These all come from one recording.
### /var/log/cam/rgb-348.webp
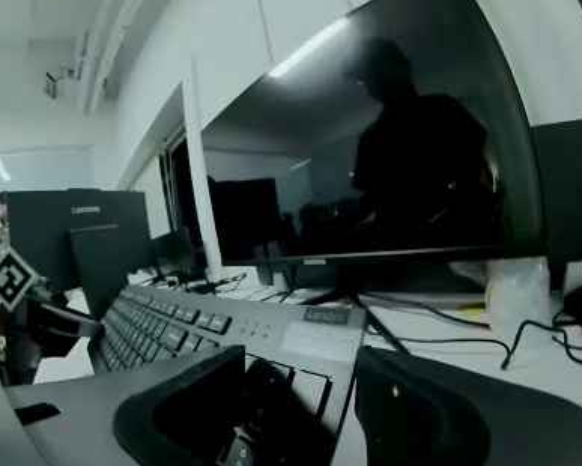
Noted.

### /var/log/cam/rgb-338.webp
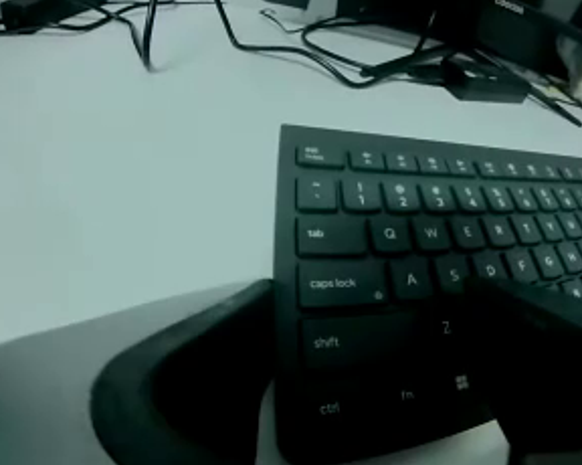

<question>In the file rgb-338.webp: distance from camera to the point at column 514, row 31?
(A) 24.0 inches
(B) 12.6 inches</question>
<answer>(B) 12.6 inches</answer>
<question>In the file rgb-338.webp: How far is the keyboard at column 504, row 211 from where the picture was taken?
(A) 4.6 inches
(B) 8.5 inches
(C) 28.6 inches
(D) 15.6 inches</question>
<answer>(A) 4.6 inches</answer>
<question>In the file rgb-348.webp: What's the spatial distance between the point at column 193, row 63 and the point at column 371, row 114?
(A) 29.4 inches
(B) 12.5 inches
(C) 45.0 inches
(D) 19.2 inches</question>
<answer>(C) 45.0 inches</answer>
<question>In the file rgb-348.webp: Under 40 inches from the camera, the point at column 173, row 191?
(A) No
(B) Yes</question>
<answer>(A) No</answer>
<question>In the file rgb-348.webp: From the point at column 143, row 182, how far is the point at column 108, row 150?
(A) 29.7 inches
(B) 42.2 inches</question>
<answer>(B) 42.2 inches</answer>
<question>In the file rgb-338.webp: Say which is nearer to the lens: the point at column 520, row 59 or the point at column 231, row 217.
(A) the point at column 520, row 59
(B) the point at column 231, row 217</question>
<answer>(B) the point at column 231, row 217</answer>
